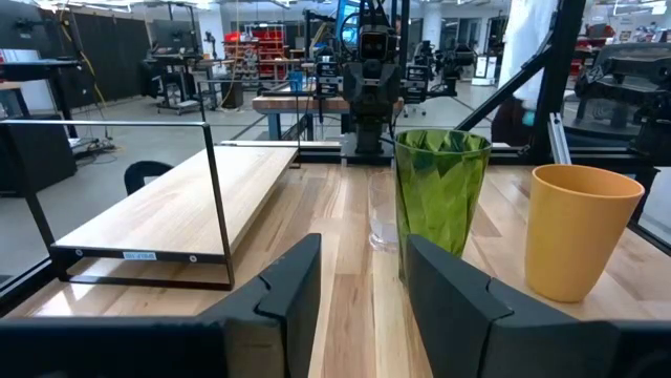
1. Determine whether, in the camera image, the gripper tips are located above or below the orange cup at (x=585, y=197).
The gripper tips appear below the orange cup at (x=585, y=197) in the camera image.
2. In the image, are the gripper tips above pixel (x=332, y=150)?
No.
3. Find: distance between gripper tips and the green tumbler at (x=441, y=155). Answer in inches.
The green tumbler at (x=441, y=155) sits 7.7 inches from the gripper's fingertips.
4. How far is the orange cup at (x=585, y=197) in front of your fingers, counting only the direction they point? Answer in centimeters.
Looking down the gripper's axis, the fingertips are behind the orange cup at (x=585, y=197) by 16.9 centimeters.
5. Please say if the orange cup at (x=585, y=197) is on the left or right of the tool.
In this image, the orange cup at (x=585, y=197) sits on the gripper's right.
